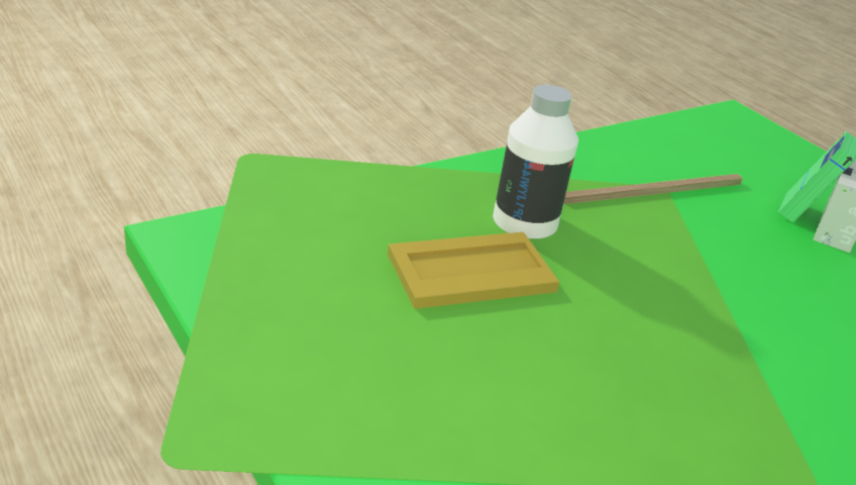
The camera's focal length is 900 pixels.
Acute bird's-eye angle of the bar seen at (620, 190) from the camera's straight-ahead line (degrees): 64°
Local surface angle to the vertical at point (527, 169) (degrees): 0°
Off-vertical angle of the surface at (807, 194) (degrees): 0°
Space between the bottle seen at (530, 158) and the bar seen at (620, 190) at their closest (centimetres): 2 centimetres
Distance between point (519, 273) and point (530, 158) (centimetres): 9 centimetres
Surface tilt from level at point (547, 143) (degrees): 58°
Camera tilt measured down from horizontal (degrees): 34°
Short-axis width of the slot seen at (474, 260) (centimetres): 3 centimetres
